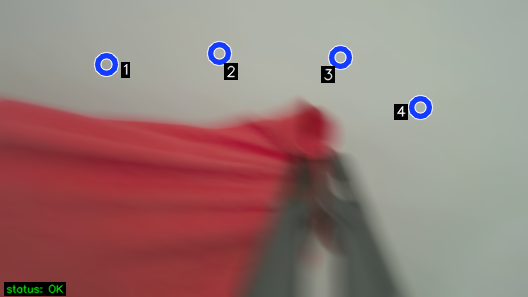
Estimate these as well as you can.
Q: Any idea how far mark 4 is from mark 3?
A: about 7.8 centimeters
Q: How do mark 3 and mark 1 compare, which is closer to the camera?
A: mark 3
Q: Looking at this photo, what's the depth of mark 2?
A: about 25.7 centimeters
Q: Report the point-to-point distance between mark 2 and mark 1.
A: about 9.5 centimeters
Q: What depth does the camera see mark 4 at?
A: about 24.3 centimeters
